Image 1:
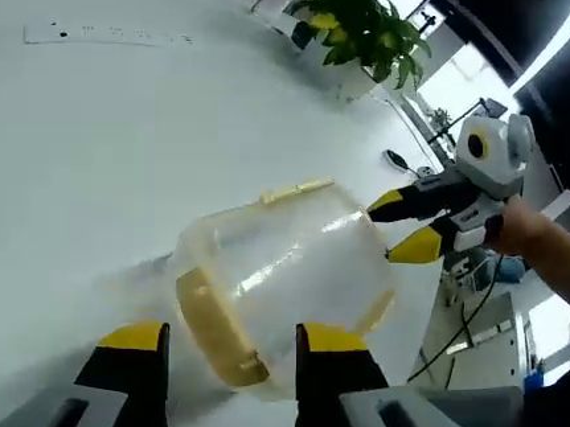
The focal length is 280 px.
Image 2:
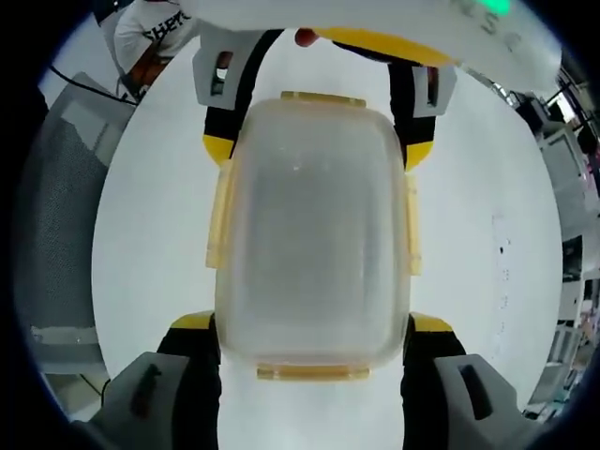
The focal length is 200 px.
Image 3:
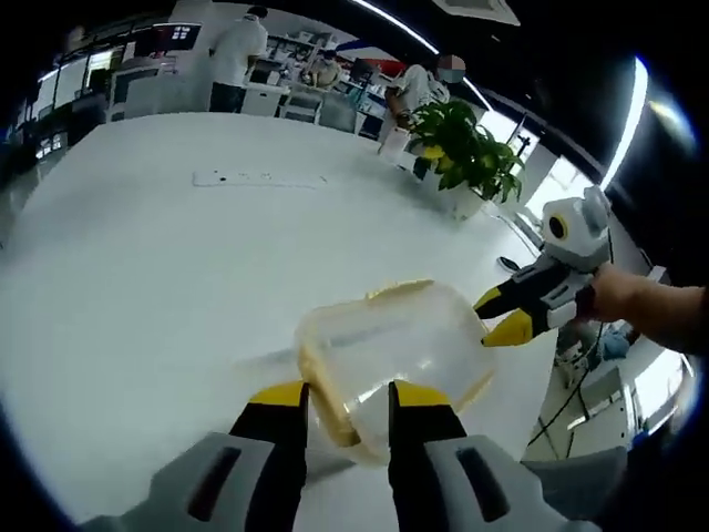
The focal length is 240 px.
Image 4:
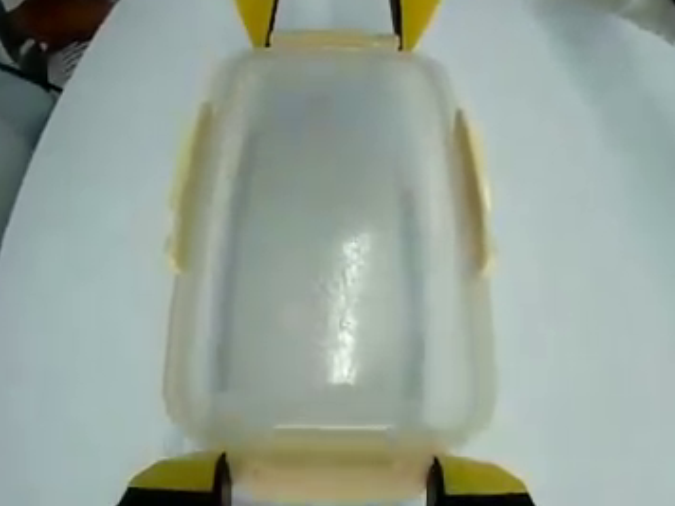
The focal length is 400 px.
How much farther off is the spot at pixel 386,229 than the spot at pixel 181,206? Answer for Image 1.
240mm.
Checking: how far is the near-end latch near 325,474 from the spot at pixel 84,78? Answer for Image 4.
358mm.
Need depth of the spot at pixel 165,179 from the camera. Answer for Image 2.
173mm.
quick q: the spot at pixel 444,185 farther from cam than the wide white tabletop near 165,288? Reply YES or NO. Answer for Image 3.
YES.
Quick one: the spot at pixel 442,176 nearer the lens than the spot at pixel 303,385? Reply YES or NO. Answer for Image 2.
NO.
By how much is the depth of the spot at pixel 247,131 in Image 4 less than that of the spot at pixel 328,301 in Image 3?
49mm.
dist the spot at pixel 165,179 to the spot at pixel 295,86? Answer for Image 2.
192mm.
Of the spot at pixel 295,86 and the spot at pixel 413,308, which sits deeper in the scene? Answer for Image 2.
The spot at pixel 295,86.
